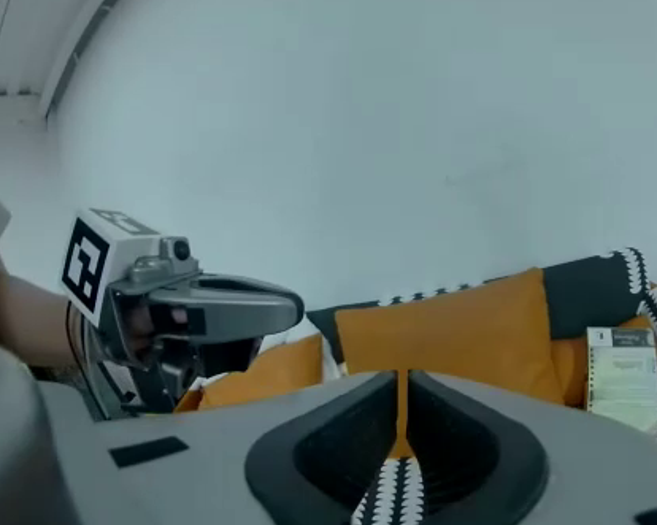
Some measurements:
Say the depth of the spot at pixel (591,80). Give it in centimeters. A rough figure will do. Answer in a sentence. From the viewpoint of this photo, the spot at pixel (591,80) is 27 centimeters away.
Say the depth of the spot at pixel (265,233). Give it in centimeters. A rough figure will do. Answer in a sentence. From the viewpoint of this photo, the spot at pixel (265,233) is 78 centimeters away.
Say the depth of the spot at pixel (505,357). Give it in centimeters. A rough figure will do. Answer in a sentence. From the viewpoint of this photo, the spot at pixel (505,357) is 39 centimeters away.
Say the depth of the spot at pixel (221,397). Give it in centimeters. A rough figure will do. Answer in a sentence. From the viewpoint of this photo, the spot at pixel (221,397) is 73 centimeters away.
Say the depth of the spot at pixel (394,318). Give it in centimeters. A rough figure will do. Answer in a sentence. From the viewpoint of this photo, the spot at pixel (394,318) is 56 centimeters away.
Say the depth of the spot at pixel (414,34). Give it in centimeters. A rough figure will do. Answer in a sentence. From the viewpoint of this photo, the spot at pixel (414,34) is 43 centimeters away.
